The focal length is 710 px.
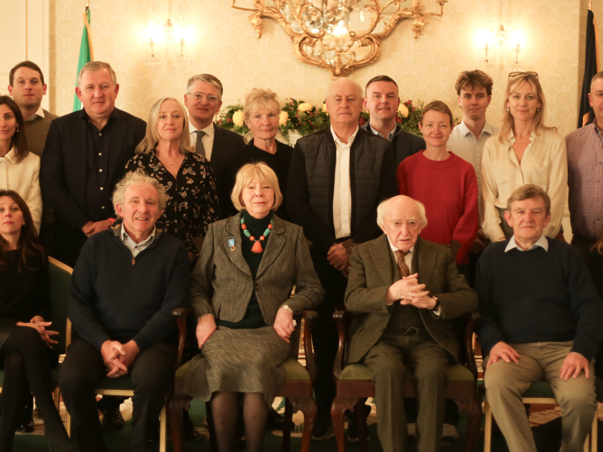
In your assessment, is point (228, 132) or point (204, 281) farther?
point (228, 132)

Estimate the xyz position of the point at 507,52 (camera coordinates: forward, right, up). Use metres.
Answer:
(7.71, 2.23, 1.87)

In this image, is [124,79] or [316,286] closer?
[316,286]

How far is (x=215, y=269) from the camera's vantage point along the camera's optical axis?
11.5ft

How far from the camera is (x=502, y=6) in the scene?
7736 mm

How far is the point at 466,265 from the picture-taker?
13.1 feet

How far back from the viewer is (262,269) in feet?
11.3

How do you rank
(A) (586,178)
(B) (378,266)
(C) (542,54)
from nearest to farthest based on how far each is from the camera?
(B) (378,266) < (A) (586,178) < (C) (542,54)

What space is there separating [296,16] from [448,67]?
175 cm

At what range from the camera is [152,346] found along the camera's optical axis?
3.31 meters

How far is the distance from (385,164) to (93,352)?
1809mm

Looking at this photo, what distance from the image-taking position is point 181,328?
3.30m

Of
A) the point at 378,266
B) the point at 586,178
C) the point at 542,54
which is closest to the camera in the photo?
the point at 378,266

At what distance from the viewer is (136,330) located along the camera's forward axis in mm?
3372

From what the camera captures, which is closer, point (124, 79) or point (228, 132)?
point (228, 132)

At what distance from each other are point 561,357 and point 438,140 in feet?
4.38

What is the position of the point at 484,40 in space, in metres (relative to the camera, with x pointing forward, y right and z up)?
(7.74, 1.99, 2.01)

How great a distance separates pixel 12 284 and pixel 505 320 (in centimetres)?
242

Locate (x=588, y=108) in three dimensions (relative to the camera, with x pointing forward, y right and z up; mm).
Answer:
(7423, 2995, 1228)

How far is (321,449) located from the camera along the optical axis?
364 centimetres

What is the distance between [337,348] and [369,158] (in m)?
1.06

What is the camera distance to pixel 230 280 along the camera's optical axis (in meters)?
3.46

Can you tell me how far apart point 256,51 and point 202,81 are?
3565 mm
